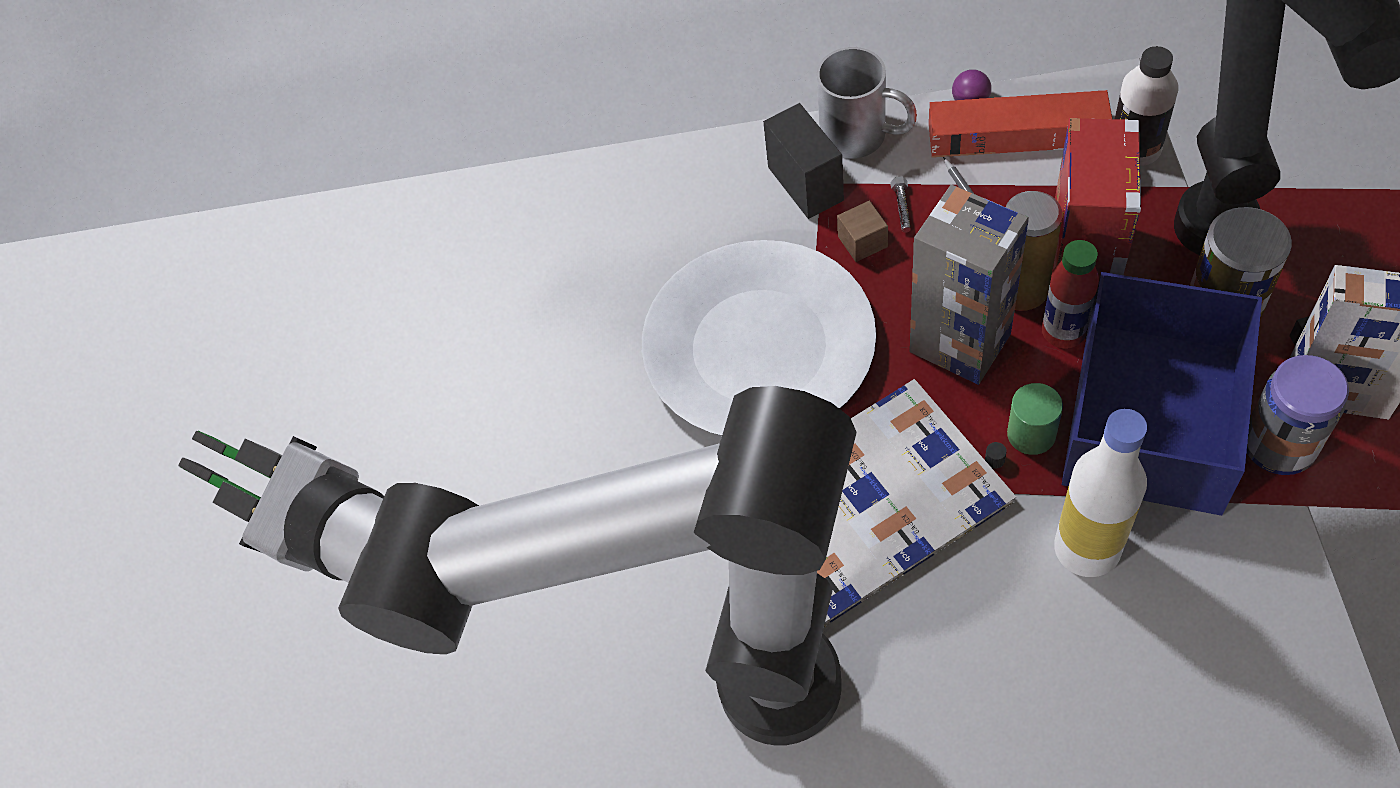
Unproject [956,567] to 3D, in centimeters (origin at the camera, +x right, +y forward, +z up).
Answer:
(23.5, 128.1, -15.9)

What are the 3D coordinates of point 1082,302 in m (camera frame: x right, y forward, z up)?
(0.359, 1.312, 0.086)

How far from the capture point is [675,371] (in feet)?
4.60

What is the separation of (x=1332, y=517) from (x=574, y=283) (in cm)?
129.9

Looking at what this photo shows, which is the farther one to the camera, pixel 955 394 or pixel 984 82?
pixel 984 82

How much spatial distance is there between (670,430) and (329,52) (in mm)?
1787

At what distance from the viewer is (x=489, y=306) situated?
1.48 metres

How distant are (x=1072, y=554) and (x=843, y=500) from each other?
21.3 centimetres

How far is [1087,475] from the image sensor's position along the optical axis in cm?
113.9

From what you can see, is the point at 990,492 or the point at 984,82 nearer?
the point at 990,492

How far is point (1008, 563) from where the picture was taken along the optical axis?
127.7cm

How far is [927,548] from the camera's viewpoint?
1.28 meters

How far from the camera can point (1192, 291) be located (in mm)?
1298

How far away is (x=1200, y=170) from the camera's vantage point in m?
2.47

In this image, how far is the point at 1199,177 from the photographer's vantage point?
245.9cm

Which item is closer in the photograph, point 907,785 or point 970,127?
point 907,785

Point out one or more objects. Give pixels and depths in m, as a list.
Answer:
- bolt (901, 201): 1.477 m
- bottle (1103, 498): 1.136 m

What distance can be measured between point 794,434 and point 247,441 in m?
0.46
